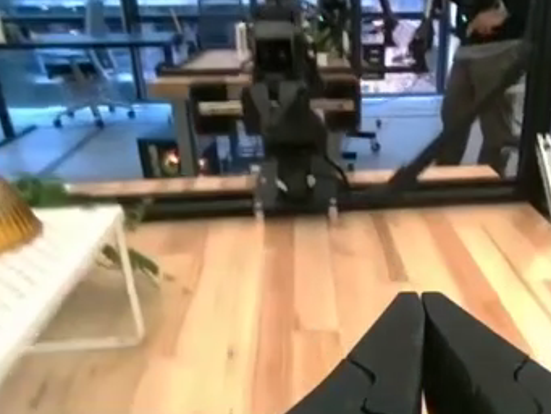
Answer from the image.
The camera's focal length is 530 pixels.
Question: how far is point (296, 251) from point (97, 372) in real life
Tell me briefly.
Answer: About 299 mm apart.

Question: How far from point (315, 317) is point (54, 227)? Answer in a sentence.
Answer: It comes to 270 mm.

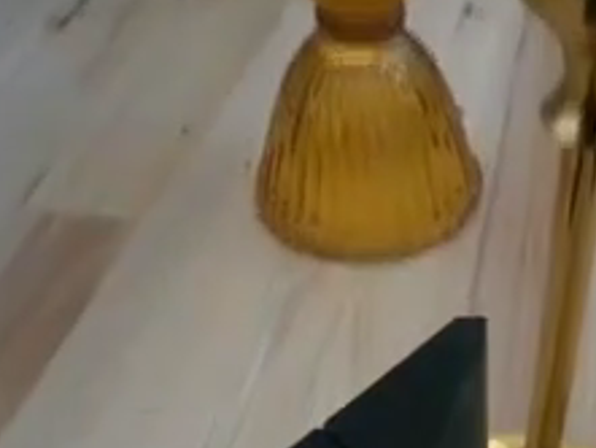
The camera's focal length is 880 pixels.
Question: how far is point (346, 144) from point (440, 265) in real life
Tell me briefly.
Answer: About 46 mm apart.

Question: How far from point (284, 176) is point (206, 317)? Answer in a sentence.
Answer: It comes to 49 mm.

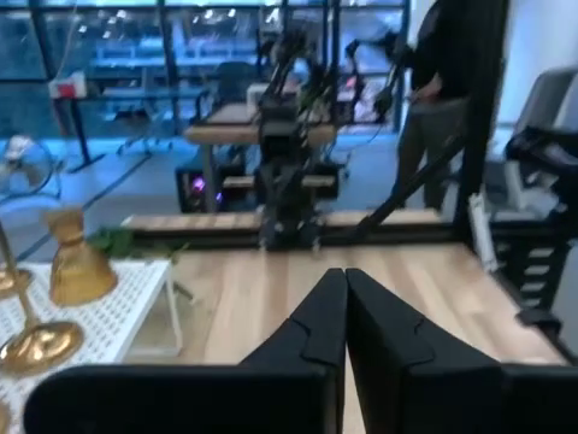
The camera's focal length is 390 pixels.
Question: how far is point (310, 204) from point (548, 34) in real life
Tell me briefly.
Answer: About 2599 mm apart.

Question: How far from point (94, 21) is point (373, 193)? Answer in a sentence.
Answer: It comes to 3082 mm.

